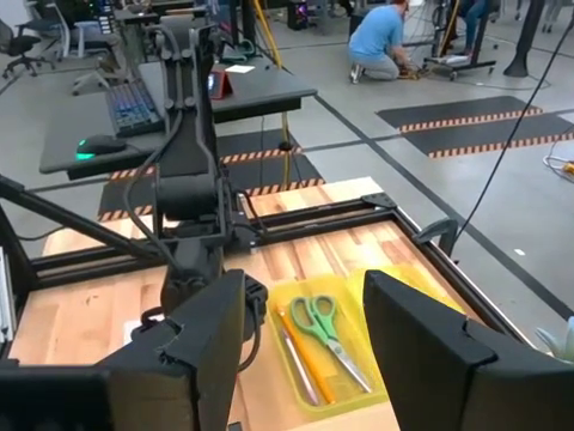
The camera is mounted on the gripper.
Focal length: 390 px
- closer to viewer the orange pencil at (301, 352) vs point (383, 49): the orange pencil at (301, 352)
- sensor-to-point (287, 279) distance: 28 in
- point (80, 114) range from camera: 49 in
- point (244, 113) range from camera: 43 in
- depth reading for point (260, 307): 21 in
- camera-to-point (471, 36) distance: 182 in
- point (471, 36) ↔ the orange pencil at (301, 352) distance: 202 in
